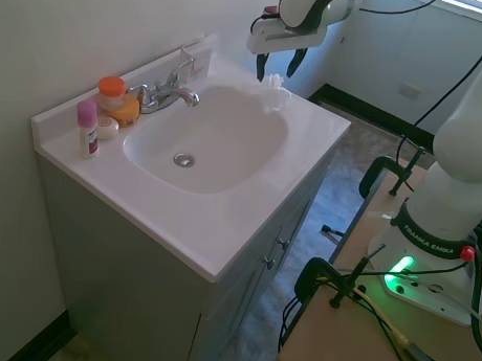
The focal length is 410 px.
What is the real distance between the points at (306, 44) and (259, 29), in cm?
15.0
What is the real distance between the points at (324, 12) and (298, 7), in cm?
5.0
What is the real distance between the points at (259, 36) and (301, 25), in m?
0.17
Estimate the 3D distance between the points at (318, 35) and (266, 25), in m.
0.15
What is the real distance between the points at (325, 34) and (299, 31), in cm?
23.4
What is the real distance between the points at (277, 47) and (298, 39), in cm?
5.5
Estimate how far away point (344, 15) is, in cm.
82.4
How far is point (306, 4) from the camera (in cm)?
76.1
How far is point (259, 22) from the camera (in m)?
0.94
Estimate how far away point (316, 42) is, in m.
1.02
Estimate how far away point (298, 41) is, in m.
1.00
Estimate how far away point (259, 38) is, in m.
0.95
